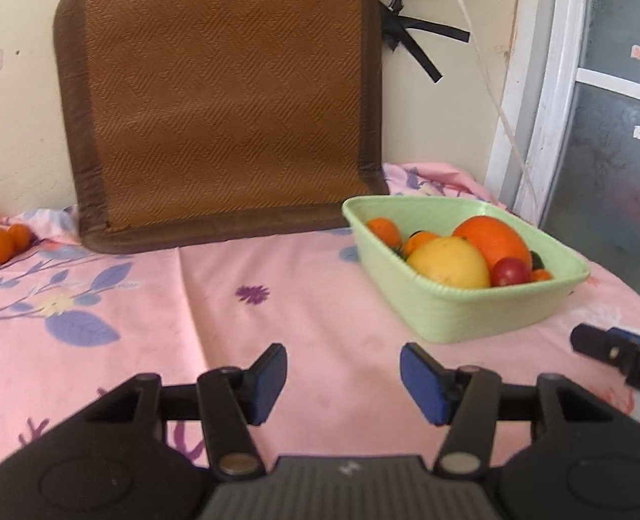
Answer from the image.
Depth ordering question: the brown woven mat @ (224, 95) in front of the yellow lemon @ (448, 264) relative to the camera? Nope
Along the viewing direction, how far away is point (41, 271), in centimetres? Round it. Point (41, 271) sits about 28 cm away.
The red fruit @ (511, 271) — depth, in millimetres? That's 214 mm.
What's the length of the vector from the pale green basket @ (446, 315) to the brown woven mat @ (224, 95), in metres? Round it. 0.32 m
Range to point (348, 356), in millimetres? It's 218 mm away.
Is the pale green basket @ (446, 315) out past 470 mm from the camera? Nope
